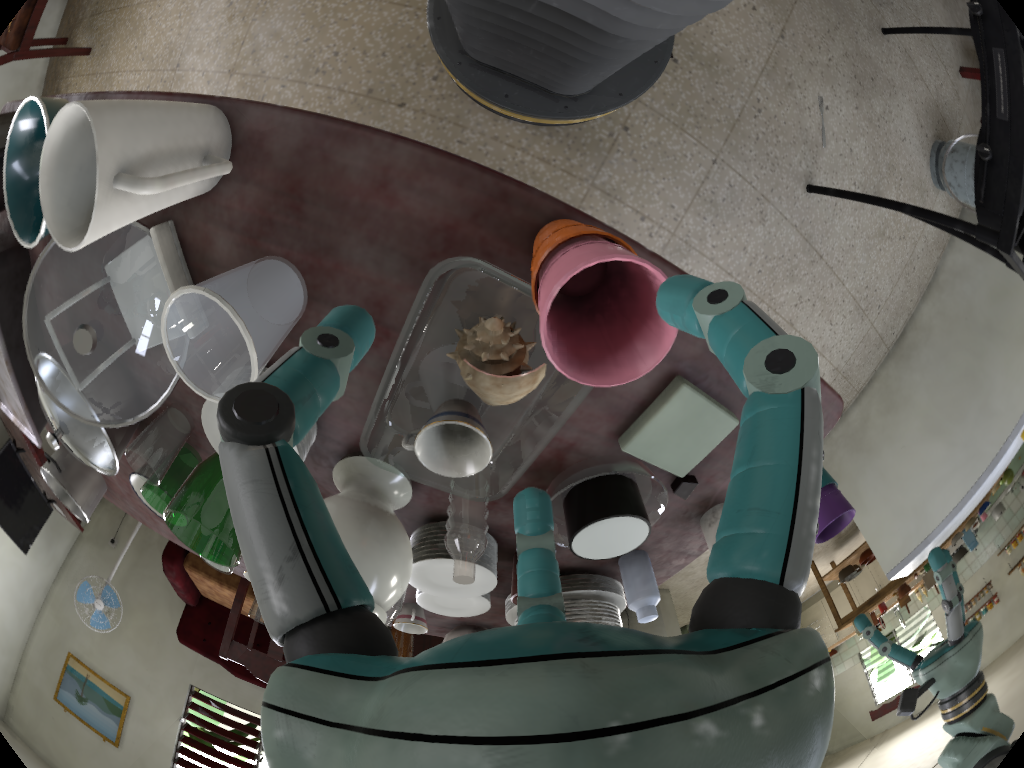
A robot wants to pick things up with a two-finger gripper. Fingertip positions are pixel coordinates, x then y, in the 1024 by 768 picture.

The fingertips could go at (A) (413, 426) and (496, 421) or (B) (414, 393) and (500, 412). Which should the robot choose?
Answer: A

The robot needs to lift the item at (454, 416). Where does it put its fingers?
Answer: [[414, 425], [497, 437]]

